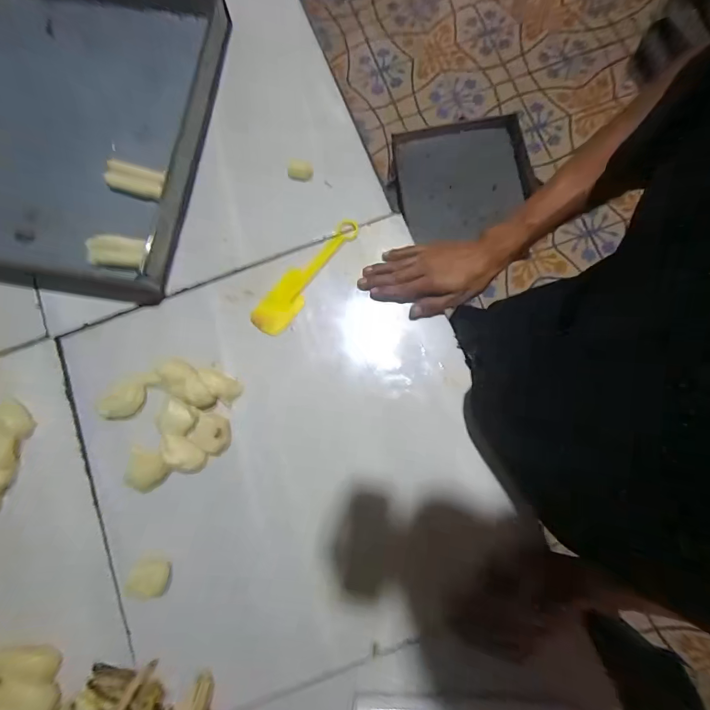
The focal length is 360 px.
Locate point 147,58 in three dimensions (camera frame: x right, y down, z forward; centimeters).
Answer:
(-31.3, -44.8, 53.7)

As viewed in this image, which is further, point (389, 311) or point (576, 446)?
point (389, 311)

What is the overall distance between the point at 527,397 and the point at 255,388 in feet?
1.096

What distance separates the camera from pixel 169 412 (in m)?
0.448

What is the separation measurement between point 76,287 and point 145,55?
1.210 feet

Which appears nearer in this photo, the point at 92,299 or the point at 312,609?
the point at 312,609

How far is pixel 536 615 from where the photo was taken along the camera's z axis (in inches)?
15.00

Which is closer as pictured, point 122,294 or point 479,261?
point 479,261

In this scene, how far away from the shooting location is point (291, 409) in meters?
0.458

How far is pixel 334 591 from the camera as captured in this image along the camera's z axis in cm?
41.2

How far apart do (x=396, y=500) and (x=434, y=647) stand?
0.159 metres

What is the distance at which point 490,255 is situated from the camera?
0.423 meters

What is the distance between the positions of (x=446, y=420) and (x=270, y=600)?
29.6cm

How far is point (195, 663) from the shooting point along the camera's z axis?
15.95 inches

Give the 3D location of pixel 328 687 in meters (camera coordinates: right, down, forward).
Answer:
(-0.030, 0.369, 0.395)

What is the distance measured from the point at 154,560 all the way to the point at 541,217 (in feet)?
1.943

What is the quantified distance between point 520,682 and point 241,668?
1.000 feet

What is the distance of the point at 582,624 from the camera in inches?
14.42

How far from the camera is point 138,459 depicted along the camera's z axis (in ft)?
1.428

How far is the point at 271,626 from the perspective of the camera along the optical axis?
413 millimetres

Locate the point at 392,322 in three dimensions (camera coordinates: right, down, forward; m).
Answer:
(0.049, -0.043, 0.474)
